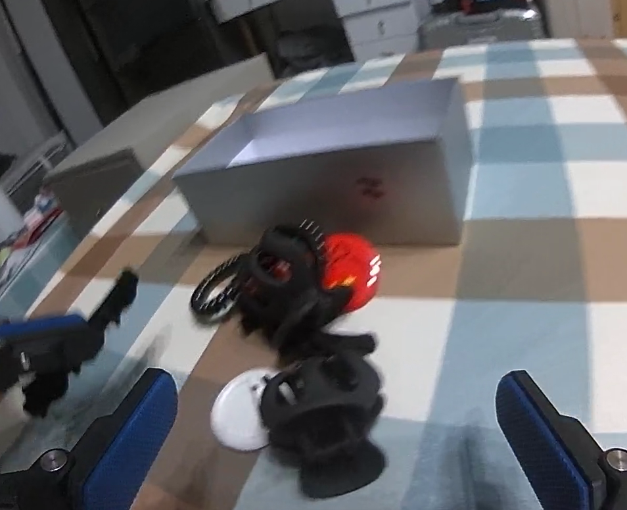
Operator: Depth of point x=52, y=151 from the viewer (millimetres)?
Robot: 1535 millimetres.
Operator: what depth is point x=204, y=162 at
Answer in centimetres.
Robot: 28.7 centimetres.
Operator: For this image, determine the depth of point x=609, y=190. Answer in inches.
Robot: 7.7 inches.
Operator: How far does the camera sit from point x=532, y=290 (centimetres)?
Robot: 16.8 centimetres.
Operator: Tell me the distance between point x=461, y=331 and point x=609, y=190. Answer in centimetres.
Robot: 13.7 centimetres.
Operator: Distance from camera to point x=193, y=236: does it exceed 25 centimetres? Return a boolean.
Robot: True
